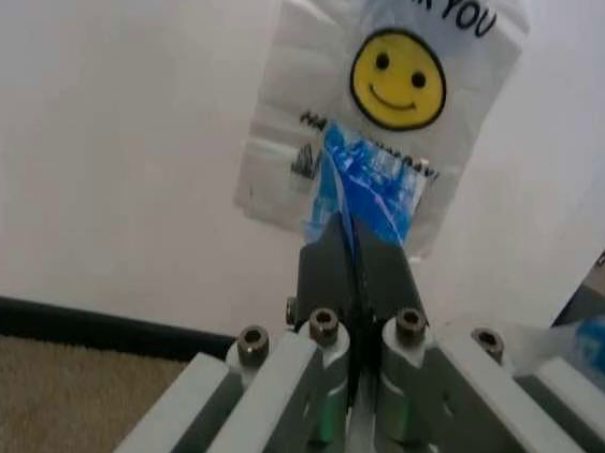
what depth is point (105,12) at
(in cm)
~36.2 cm
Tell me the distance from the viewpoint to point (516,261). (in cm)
~59.7 cm
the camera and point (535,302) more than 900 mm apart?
No
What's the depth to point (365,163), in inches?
~5.8 in
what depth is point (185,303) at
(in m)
~0.526 m
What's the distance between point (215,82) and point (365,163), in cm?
~30.4 cm
